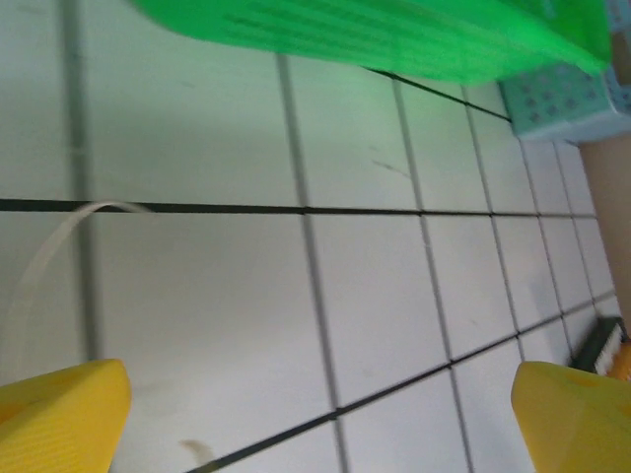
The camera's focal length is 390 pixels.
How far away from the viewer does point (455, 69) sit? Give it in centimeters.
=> I'd say 27.2 centimeters.
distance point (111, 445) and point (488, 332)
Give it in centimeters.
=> Approximately 26.4 centimeters.
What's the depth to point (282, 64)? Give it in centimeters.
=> I'd estimate 20.9 centimeters.
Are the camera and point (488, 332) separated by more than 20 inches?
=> No
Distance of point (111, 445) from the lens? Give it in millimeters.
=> 88 millimeters, roughly.
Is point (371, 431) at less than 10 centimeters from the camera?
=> No
